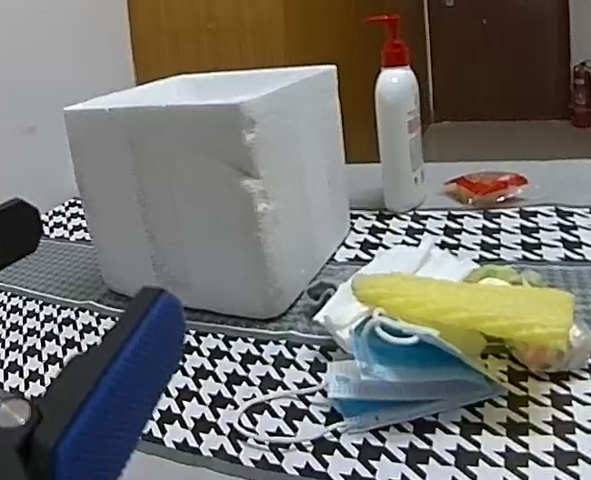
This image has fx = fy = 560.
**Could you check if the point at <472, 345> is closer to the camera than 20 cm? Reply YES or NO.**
NO

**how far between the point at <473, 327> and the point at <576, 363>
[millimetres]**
81 mm

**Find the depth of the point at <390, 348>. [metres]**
0.281 m

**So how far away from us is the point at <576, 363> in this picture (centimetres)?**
28.3 cm

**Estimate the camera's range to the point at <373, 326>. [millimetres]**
275 mm

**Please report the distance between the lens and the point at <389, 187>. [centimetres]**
55.6 cm

